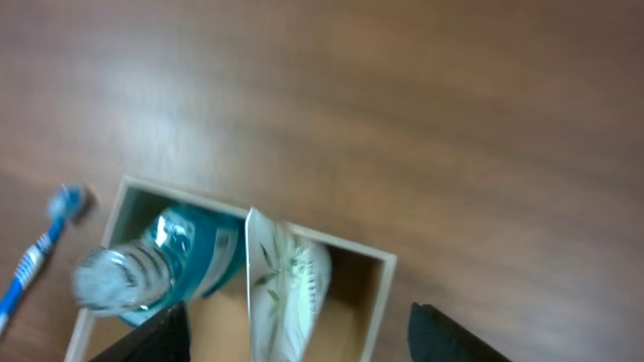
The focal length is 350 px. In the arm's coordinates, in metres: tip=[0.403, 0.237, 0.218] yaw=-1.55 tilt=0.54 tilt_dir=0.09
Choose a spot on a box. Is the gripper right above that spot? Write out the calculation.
Box: pixel (336, 358)
Going straight down, the gripper lands at: (316, 277)
Gap right in the image ≈ 0.014 m
Gap up in the image ≈ -0.091 m
Image right, in the arm's axes = (cos(yaw), sin(yaw)) = (cos(-1.55), sin(-1.55)) = (0.021, -1.000)
Image up, in the arm's axes = (-sin(yaw), cos(yaw)) = (1.000, 0.021)
Move = gap right × image right + gap up × image up = 0.014 × (0.021, -1.000) + (-0.091) × (1.000, 0.021) = (-0.091, -0.016) m
Target = tip + move = (0.403, 0.237) + (-0.091, -0.016) = (0.312, 0.221) m
Distance to move = √((-0.091)² + (-0.016)²) = 0.092 m
Lined up (within 0.02 m)? 0.092 ≥ 0.02, so no
